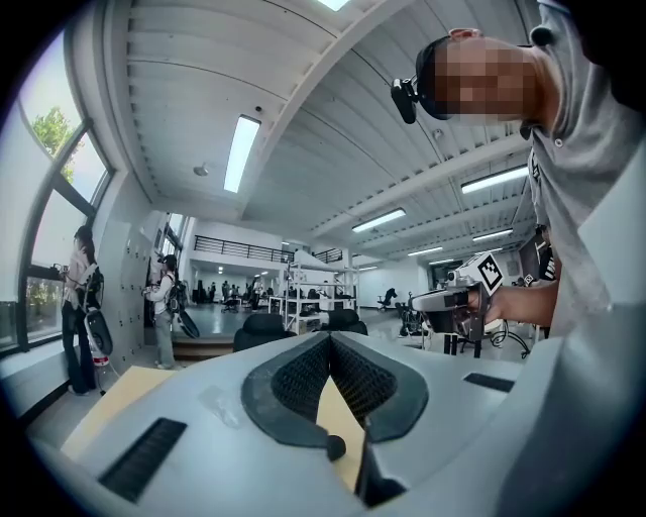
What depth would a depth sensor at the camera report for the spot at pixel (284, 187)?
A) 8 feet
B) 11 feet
A
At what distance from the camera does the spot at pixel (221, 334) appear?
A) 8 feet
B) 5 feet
A
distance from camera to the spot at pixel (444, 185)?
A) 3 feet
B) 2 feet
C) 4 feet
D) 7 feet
D
